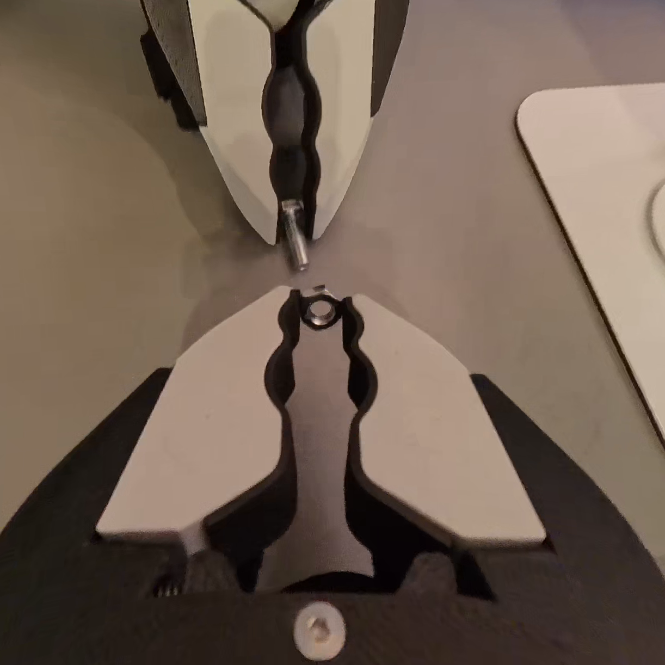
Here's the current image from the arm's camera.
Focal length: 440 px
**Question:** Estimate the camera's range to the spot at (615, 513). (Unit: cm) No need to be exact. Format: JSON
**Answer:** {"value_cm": 7}

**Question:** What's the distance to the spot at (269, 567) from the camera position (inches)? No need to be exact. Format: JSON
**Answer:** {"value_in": 6}

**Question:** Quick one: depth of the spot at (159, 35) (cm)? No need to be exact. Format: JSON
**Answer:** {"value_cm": 14}

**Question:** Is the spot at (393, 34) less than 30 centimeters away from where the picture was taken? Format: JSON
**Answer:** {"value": true}

